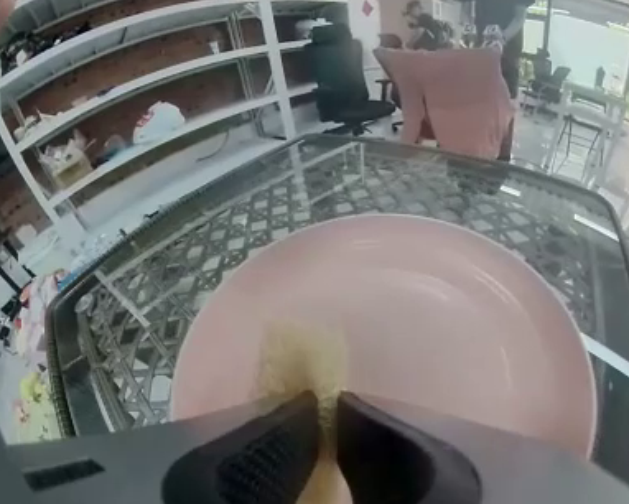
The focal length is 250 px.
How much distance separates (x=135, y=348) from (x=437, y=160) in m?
0.503

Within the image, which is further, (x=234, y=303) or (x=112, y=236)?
(x=112, y=236)

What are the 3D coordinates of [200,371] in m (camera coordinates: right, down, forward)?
(-0.076, 0.077, 0.145)

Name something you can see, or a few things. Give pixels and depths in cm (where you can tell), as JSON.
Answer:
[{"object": "sponge", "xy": [303, 369]}, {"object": "plate", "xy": [455, 325], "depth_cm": 15.7}, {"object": "lattice table", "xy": [191, 257], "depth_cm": 30.0}]

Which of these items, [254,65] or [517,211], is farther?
[254,65]

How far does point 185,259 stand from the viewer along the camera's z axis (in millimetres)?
300

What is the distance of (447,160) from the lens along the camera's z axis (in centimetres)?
39.0

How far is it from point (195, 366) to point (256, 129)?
288.7 centimetres

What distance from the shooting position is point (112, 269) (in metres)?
0.316

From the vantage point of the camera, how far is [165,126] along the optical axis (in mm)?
1550

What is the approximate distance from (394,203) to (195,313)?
0.891 ft

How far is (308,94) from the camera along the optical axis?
2822mm

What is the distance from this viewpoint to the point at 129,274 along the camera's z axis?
0.977 feet

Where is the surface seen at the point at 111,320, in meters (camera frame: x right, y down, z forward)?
(-0.239, 0.075, 0.241)

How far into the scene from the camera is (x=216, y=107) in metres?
2.208

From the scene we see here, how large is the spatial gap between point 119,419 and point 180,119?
6.663ft

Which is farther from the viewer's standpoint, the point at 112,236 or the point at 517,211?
the point at 112,236

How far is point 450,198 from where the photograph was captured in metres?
0.307
